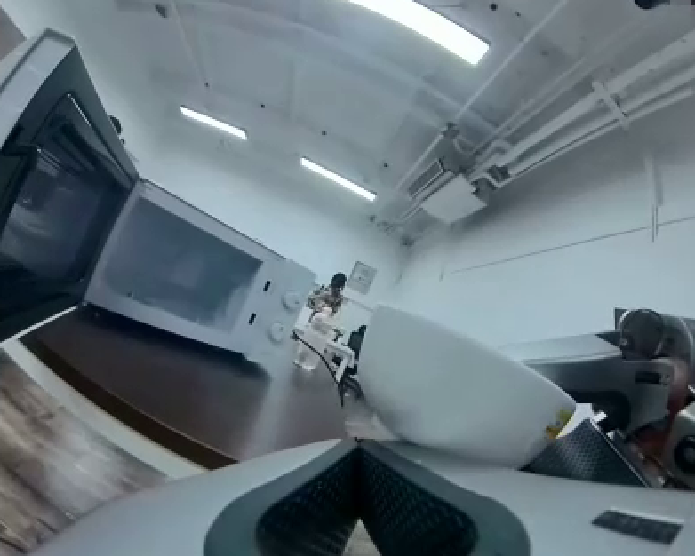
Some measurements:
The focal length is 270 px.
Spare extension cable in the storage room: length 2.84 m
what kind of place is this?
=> An indoor room with white walls, exposed ceiling pipes and strip lights.
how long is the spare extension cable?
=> 2.84 m
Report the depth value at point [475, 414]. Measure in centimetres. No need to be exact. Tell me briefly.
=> Roughly 7 centimeters.
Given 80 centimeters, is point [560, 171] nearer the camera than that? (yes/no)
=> No
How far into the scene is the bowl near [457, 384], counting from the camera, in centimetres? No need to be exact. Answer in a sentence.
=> It's about 8 centimeters away.
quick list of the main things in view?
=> open microwave, white bowl, gripper, robot arm, person, ceiling lights
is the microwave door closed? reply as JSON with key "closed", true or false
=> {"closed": false}
